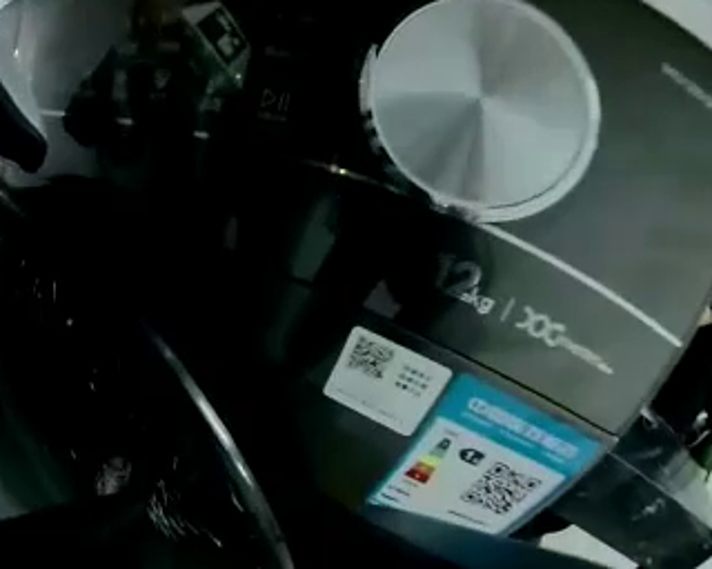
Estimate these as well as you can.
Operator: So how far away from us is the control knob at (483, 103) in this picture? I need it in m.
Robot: 0.092 m
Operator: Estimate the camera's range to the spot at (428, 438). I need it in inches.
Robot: 5.2 in
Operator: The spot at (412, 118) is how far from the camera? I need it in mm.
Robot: 96 mm
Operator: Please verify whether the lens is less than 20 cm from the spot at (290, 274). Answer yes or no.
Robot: yes
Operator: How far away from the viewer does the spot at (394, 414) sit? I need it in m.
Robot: 0.133 m
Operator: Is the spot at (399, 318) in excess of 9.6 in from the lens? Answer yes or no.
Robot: no
